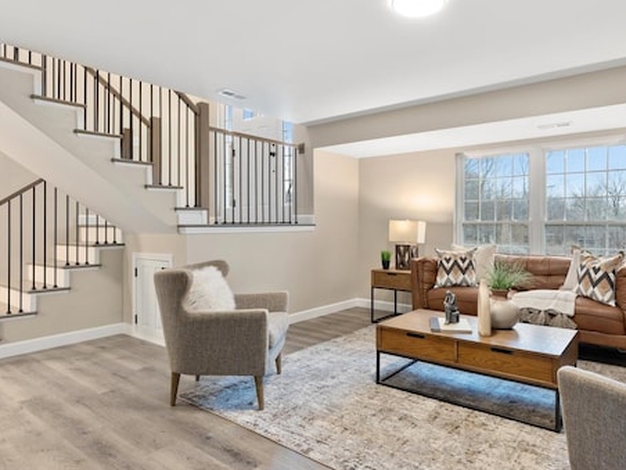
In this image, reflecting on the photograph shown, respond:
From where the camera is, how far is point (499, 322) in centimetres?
278

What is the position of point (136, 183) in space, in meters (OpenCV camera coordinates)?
(-1.57, -0.46, 3.93)

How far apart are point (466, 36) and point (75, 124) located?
124 inches

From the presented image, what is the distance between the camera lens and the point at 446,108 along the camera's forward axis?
13.6 ft

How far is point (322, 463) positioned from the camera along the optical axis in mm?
2042

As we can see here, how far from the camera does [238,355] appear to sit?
2692 mm

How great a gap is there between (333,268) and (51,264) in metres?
3.24

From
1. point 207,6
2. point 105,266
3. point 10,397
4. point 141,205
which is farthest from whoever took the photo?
point 105,266

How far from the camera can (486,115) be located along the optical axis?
384 centimetres

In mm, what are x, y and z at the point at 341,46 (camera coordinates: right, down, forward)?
(217, -1360, 3017)

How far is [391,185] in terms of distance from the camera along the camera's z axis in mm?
5692

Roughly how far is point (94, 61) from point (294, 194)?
2.67 metres

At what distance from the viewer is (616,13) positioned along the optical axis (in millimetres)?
2357

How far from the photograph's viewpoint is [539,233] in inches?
180

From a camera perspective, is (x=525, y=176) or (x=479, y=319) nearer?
(x=479, y=319)

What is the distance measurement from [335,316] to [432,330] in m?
2.59

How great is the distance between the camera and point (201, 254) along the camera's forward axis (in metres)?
4.08

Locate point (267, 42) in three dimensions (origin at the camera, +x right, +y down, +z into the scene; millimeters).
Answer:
(-306, -1363, 3011)

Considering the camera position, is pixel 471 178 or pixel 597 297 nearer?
pixel 597 297

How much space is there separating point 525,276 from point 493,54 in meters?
2.18

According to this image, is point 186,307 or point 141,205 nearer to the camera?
point 186,307

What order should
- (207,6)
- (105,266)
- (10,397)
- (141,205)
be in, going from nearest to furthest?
(207,6) → (10,397) → (141,205) → (105,266)

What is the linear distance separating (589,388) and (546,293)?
2499 mm
